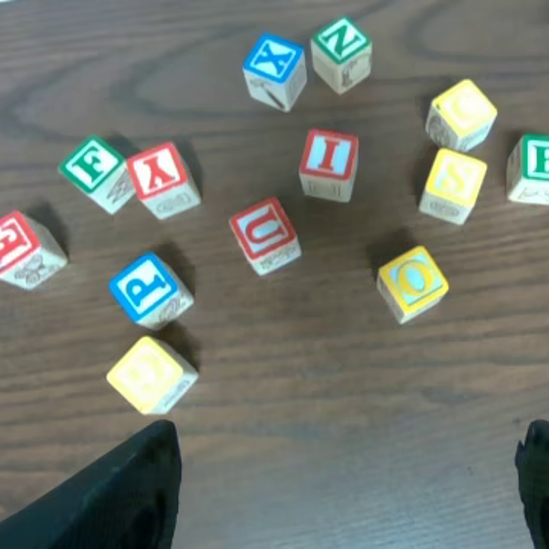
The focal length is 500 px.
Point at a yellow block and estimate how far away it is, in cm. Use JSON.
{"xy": [465, 107], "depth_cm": 29.9}
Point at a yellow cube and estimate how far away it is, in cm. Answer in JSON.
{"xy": [153, 375], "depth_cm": 25.8}
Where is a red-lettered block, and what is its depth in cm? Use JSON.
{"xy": [22, 252], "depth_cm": 27.8}
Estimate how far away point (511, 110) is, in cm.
33.4
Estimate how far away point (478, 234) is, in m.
0.31
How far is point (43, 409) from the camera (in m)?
0.28
